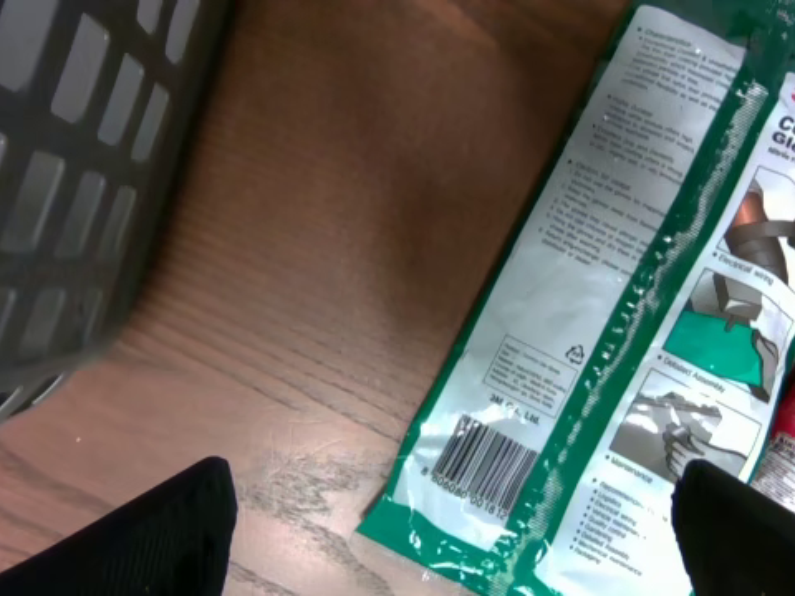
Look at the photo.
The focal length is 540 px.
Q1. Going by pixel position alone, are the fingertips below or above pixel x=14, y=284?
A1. below

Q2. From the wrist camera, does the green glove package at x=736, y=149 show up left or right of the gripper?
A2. right

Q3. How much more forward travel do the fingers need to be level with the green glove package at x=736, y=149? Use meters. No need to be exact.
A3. 0.16

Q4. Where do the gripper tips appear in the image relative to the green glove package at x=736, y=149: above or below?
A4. below

